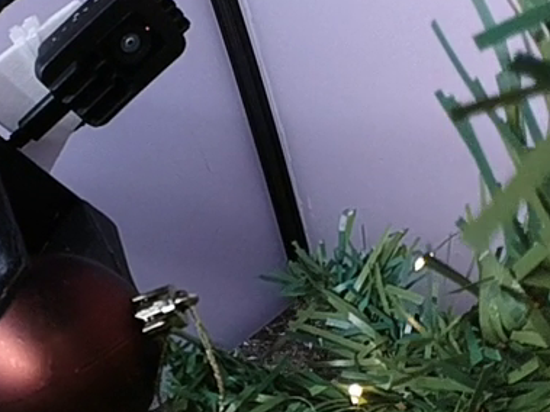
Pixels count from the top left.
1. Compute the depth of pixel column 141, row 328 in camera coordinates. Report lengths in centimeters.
Roughly 9.8 centimeters.
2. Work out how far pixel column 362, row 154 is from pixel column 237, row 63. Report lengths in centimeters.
Around 24.3 centimeters, point to point.
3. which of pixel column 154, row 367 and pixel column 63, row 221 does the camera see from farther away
Pixel column 63, row 221 is the farther one.
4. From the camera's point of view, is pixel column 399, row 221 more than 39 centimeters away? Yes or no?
yes
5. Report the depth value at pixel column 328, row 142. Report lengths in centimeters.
Somewhere near 74.0 centimeters.
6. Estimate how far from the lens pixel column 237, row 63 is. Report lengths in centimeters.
About 76.0 centimeters from the camera.
